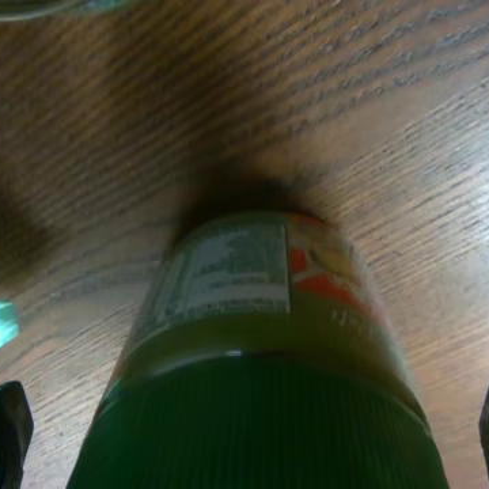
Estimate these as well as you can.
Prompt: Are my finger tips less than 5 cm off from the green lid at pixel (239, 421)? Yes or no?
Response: yes

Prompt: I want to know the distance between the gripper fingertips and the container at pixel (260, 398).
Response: about 0.036 m

